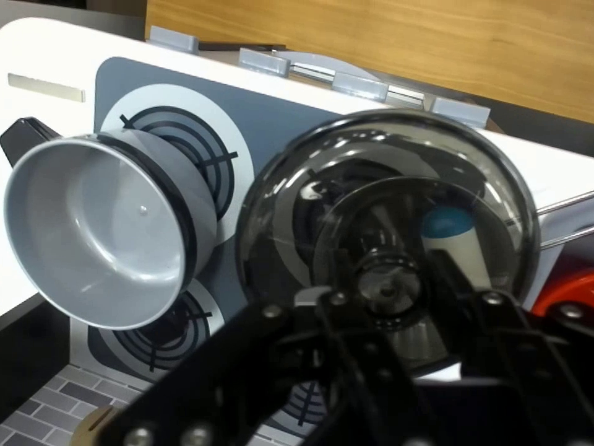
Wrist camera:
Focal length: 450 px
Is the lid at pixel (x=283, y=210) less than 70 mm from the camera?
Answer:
no
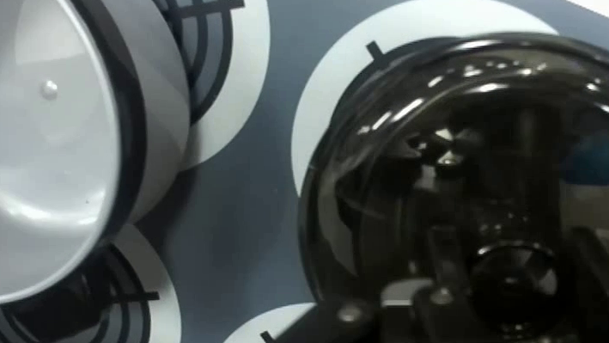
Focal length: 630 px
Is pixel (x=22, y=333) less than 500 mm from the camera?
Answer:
yes
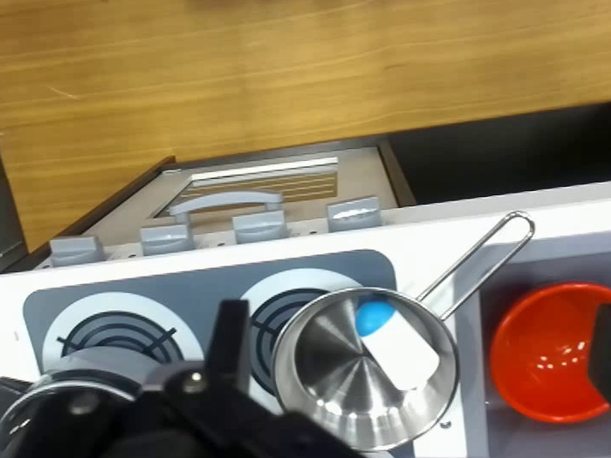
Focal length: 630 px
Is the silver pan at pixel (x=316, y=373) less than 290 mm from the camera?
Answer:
no
